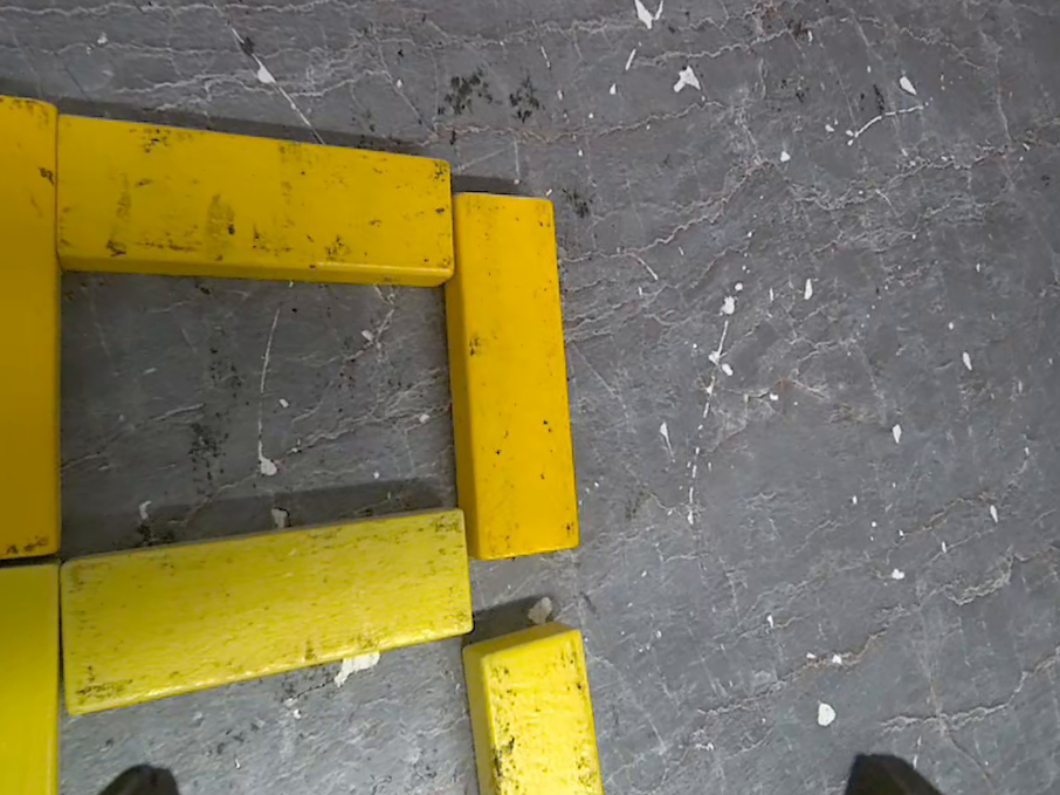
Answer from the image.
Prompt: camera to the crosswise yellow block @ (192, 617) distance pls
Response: 16.9 cm

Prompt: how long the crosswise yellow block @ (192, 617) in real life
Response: 8.8 cm

